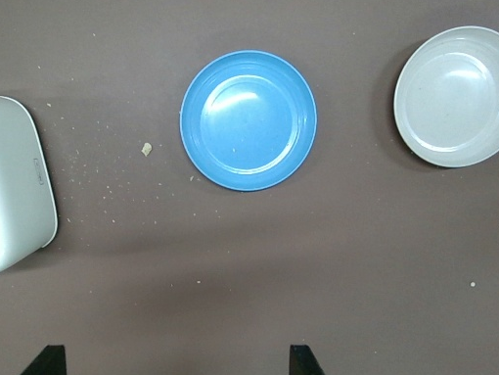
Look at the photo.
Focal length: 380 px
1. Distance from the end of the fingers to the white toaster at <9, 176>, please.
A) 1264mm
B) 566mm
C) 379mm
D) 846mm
C) 379mm
